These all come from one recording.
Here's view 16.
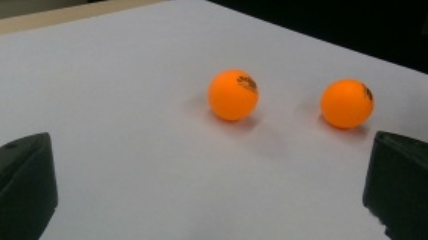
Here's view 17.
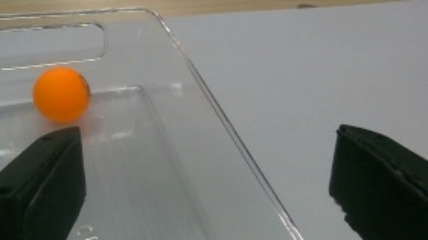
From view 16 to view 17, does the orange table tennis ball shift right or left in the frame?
left
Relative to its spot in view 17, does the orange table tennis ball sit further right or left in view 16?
right
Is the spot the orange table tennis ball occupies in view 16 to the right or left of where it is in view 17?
right
